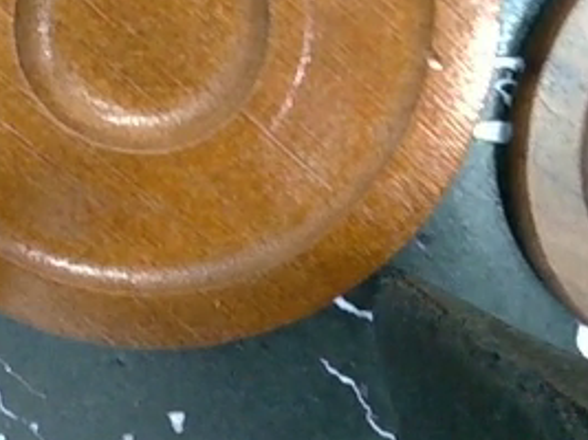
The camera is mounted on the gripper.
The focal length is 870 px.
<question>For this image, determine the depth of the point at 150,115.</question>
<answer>13.7 centimeters</answer>
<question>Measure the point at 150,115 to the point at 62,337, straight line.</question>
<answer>5.0 centimeters</answer>
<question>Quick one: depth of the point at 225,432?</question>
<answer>17.0 centimeters</answer>
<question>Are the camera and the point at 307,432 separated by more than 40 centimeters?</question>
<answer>nope</answer>
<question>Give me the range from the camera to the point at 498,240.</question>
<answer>15.9 centimeters</answer>
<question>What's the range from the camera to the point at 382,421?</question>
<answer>17.1 centimeters</answer>
